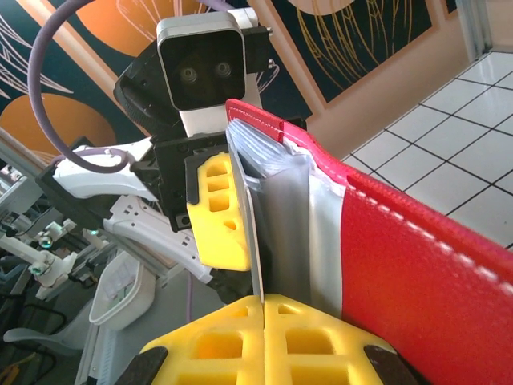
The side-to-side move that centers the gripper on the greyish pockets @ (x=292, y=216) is 0.008 meters right.
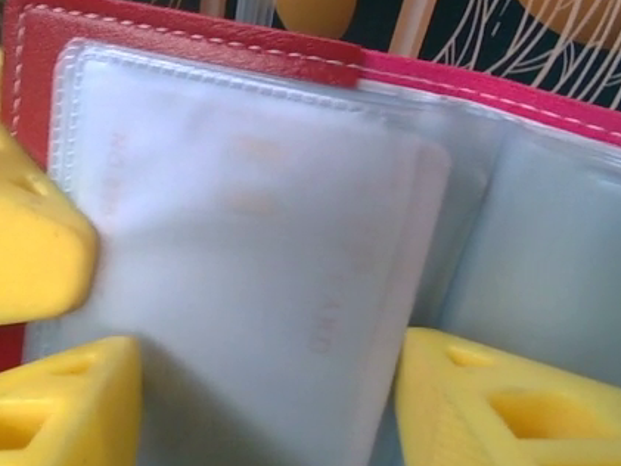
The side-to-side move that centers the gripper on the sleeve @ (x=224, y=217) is 0.006 meters left.
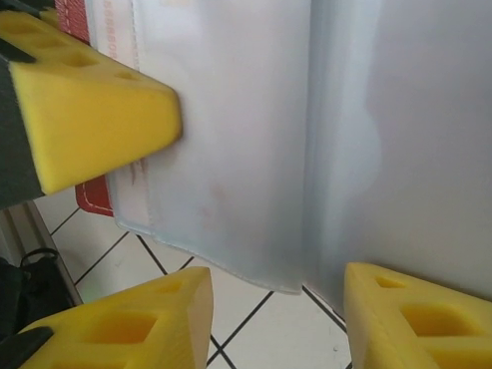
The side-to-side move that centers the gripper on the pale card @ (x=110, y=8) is 0.044 meters left.
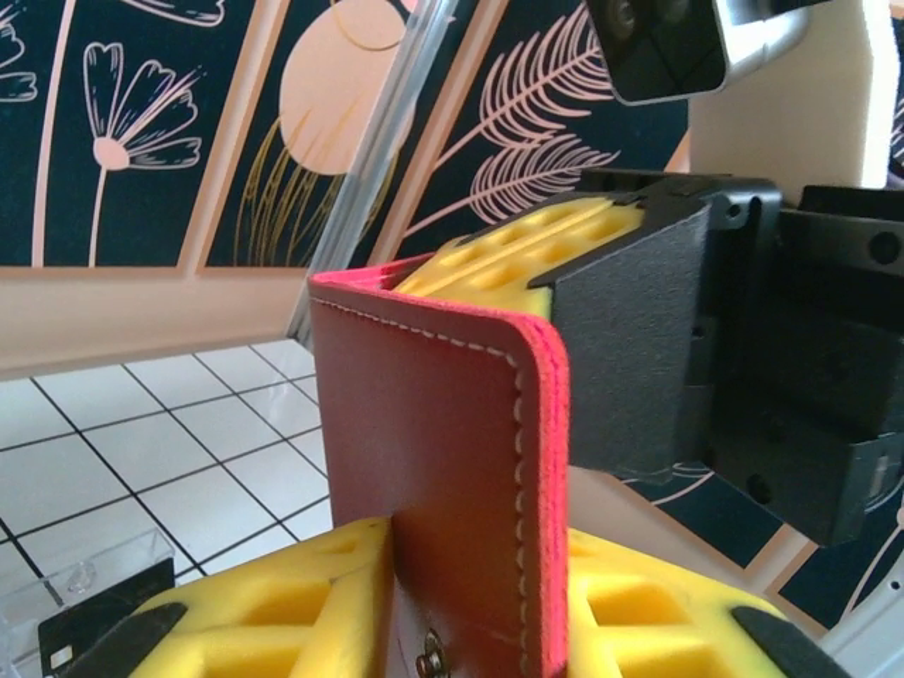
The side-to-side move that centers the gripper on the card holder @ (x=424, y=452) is 0.005 meters left.
